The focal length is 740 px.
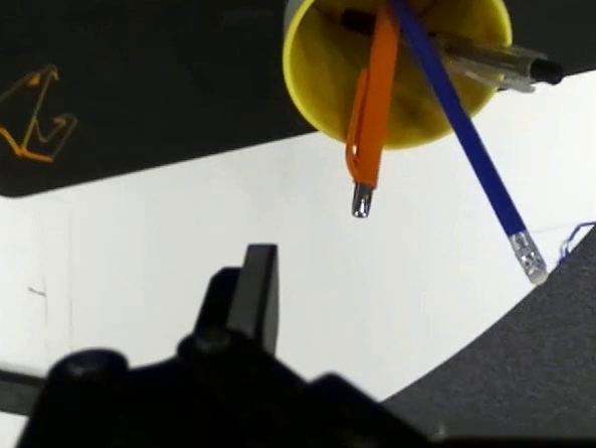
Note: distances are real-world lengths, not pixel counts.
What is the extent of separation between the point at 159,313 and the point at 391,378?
18.6cm

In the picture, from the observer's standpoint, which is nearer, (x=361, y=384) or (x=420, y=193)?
(x=420, y=193)

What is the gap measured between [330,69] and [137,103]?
0.14m

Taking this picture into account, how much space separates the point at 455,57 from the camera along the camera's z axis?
0.25 m

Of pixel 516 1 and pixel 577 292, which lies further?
pixel 577 292

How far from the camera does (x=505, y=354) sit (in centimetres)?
189.9

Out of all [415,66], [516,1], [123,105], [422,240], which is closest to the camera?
[415,66]

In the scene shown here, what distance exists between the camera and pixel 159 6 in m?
0.35

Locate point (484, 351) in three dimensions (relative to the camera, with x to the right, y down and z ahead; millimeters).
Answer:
(485, 330, 1895)

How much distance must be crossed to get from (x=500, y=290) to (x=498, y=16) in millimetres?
299

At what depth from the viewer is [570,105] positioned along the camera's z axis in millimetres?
387

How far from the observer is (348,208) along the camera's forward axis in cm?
44.8

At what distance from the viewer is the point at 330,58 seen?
296 millimetres

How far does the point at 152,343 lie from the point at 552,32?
35.7cm

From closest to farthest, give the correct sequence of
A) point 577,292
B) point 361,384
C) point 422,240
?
point 422,240 → point 361,384 → point 577,292

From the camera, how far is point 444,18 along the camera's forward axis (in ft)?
0.90

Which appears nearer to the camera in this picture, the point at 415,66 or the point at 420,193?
the point at 415,66

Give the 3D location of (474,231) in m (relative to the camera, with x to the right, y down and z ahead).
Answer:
(0.112, 0.004, 0.458)

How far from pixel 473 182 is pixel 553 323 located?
1.50 m

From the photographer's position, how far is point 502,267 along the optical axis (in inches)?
19.03

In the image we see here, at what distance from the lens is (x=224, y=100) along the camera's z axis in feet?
1.28

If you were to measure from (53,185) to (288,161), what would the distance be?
0.461 feet

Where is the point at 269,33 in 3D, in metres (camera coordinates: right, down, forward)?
(-0.014, -0.095, 0.362)
